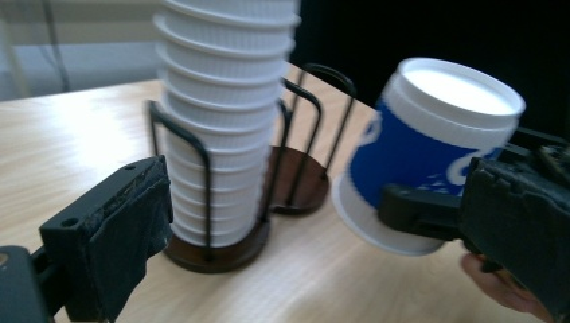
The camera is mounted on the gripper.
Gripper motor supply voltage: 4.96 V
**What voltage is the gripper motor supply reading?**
4.96 V

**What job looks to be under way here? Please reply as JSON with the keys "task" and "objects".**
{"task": "handling cups near a cup holder, perhaps to stack or put them away", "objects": ["blue and white cup", "stack of white cups", "two-part cup holder"]}

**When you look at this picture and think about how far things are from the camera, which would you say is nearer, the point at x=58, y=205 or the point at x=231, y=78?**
The point at x=231, y=78

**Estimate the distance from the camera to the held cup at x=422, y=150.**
Roughly 143 millimeters

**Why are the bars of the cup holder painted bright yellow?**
They aren't yellow; the bars of the holder are black.

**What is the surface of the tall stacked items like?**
They are white with fine vertical ribbing and raised rims that form rings up the stack.

